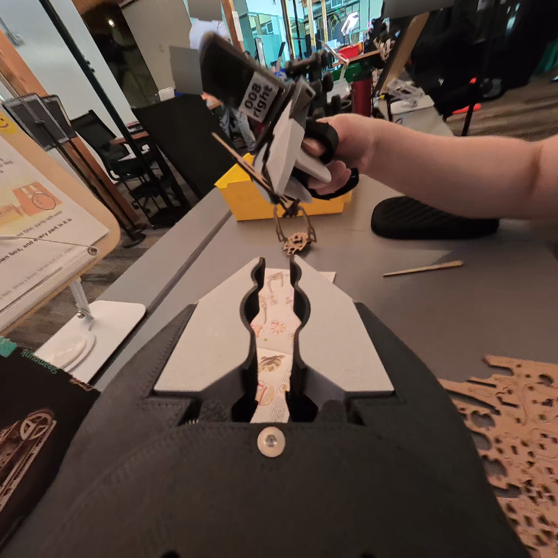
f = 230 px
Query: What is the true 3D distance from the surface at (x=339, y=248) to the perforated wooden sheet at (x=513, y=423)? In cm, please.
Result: about 29.8 centimetres
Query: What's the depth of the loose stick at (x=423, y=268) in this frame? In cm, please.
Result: about 33.6 centimetres
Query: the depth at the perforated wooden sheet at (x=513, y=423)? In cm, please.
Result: about 19.5 centimetres
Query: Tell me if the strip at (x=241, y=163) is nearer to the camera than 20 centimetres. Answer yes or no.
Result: yes
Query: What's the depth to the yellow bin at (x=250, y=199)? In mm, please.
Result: about 537 millimetres
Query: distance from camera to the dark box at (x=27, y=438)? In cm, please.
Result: about 22.5 centimetres
